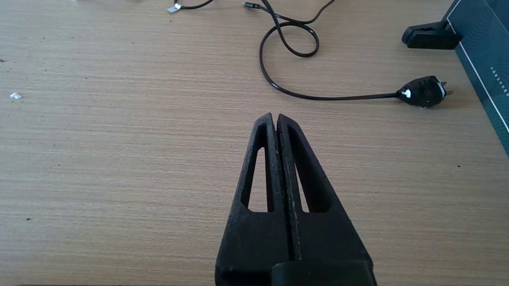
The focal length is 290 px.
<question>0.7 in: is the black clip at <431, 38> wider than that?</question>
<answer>Yes</answer>
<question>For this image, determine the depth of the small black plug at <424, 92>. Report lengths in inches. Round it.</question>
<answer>13 in</answer>
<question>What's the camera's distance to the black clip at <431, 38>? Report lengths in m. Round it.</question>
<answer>0.39 m</answer>
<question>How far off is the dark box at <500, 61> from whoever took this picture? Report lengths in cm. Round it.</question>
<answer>33 cm</answer>
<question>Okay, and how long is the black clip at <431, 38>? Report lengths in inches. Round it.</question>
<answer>3 in</answer>
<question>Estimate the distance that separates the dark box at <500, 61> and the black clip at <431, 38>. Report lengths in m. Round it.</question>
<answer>0.09 m</answer>
